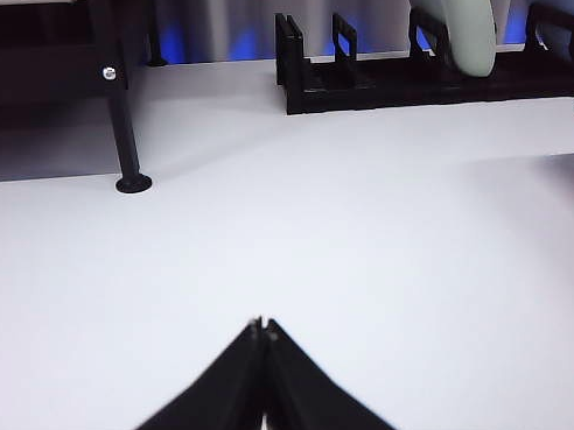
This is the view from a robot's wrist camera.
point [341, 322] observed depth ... 28.9 cm
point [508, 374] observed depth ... 25.8 cm
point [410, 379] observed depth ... 25.5 cm
